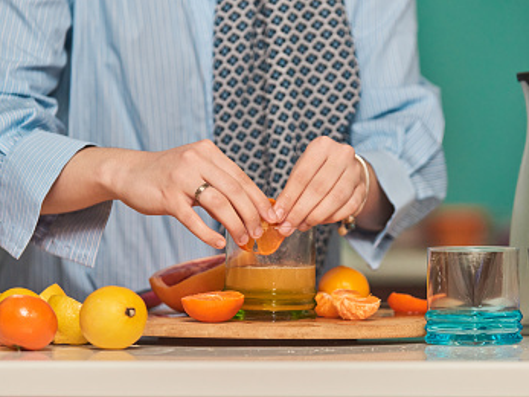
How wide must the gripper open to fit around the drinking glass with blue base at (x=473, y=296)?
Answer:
about 9 cm
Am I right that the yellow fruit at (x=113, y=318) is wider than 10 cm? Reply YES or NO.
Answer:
NO
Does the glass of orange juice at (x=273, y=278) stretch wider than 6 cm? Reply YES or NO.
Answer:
YES
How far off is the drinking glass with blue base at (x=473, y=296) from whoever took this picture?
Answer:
about 135 cm
